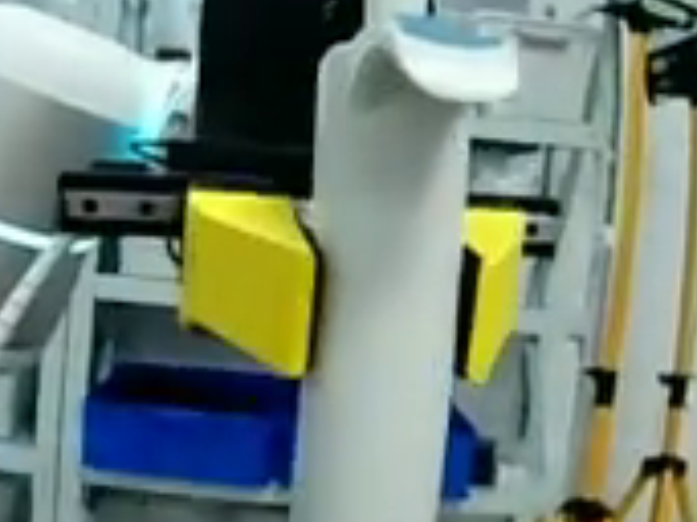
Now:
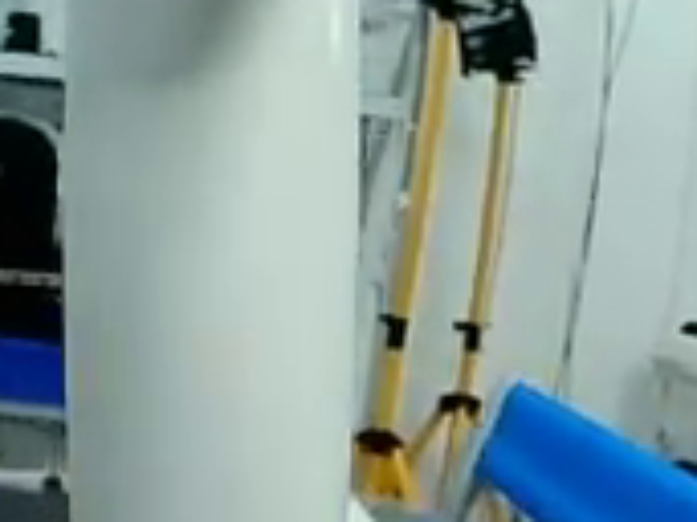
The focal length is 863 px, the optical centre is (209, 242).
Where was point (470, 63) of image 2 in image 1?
[657, 88]
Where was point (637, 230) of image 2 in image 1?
out of view
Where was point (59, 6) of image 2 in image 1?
hidden
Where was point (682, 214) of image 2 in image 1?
out of view
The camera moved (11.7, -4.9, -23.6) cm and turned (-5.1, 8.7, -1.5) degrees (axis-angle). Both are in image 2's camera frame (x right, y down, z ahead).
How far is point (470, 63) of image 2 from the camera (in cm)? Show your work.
Same point in image 1: (657, 88)
Lens distortion: too large to triangulate
Depth by eye ≈ 235.2 cm
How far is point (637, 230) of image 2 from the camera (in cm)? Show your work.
Same point in image 1: out of view, so can't triangulate
Depth by eye ≈ 275.9 cm
